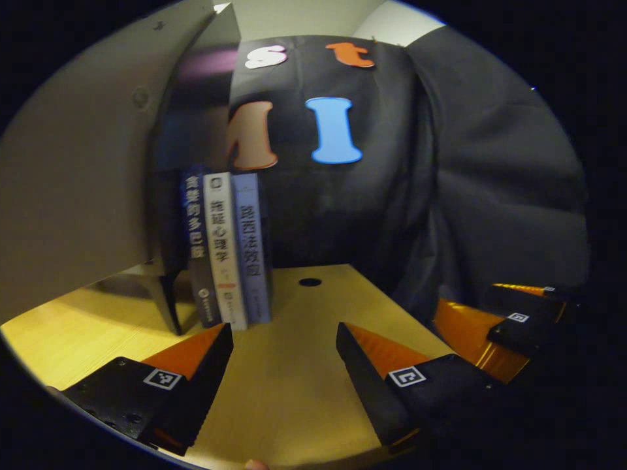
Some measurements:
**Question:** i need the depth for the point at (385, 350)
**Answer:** approx. 3.9 inches

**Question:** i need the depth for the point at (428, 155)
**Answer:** approx. 18.7 inches

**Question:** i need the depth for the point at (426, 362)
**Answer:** approx. 2.8 inches

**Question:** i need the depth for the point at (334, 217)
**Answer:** approx. 21.0 inches

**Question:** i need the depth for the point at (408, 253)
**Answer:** approx. 22.9 inches

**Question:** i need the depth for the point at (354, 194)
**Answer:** approx. 20.9 inches

